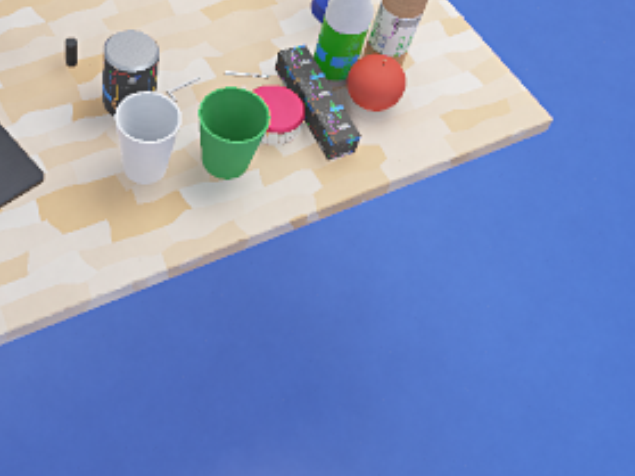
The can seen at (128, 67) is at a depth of 1.17 meters.
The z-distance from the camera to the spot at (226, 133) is 1.25 meters.
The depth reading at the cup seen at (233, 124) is 1.24 meters.
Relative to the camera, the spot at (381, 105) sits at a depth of 1.31 meters.
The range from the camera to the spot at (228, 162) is 1.20 meters.
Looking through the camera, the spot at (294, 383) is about 1.98 meters away.
